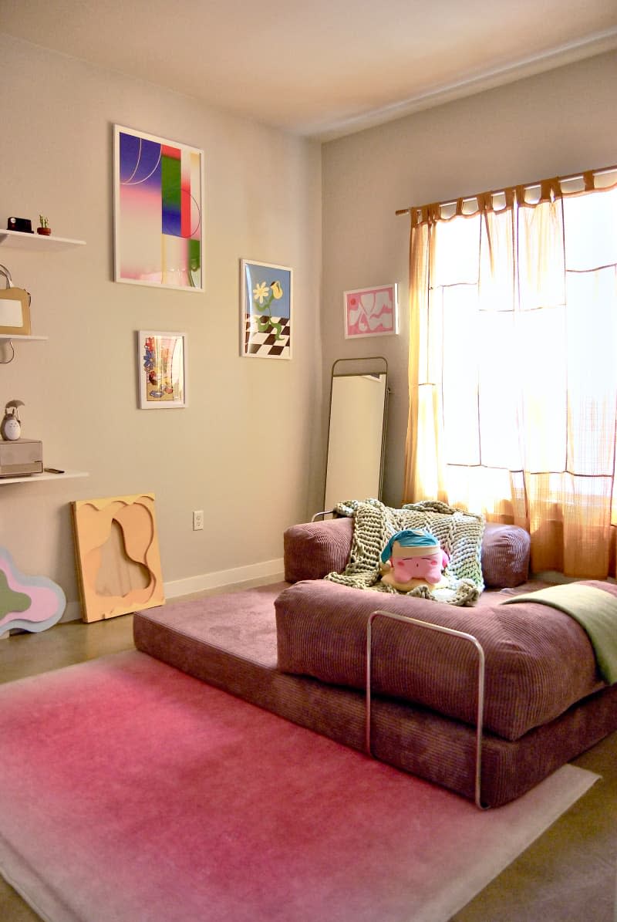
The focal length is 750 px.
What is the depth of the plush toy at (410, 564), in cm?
322.1
